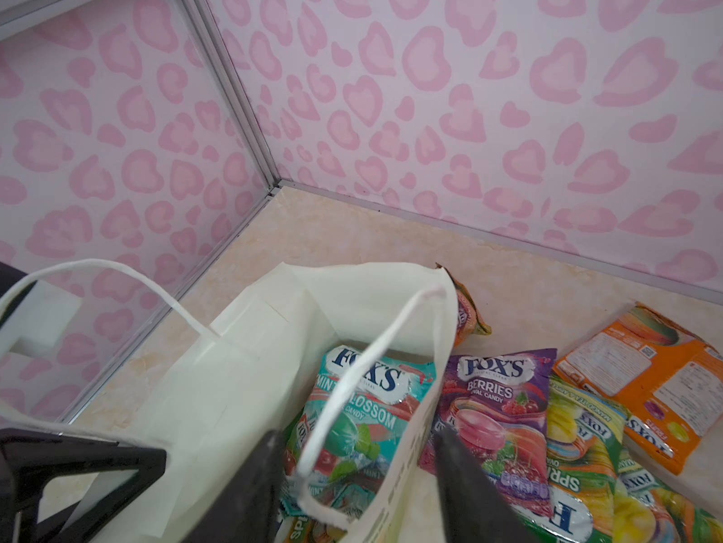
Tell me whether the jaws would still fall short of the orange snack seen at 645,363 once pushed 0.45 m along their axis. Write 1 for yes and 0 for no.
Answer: 0
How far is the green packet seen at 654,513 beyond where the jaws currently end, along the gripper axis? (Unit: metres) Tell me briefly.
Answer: Around 0.099 m to go.
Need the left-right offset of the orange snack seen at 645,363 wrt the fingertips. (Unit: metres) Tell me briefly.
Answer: Estimate: 0.333 m to the right.
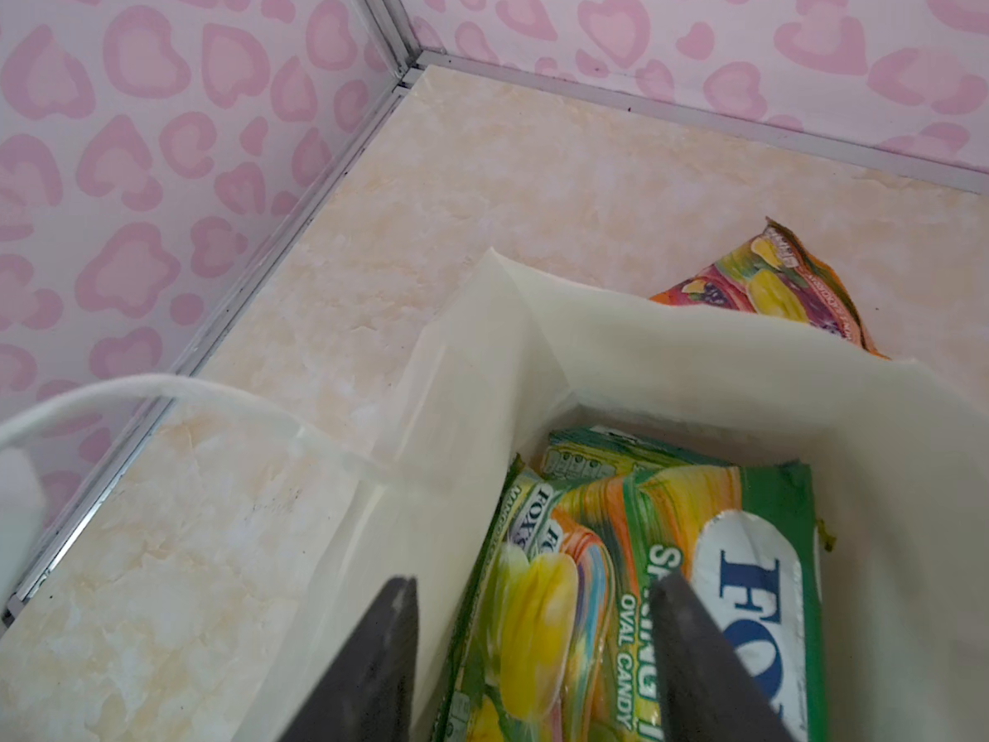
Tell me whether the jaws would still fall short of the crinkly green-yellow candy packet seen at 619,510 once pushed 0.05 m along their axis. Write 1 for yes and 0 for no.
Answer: 1
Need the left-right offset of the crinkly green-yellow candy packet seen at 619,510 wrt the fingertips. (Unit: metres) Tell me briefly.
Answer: Estimate: 0.034 m to the right.
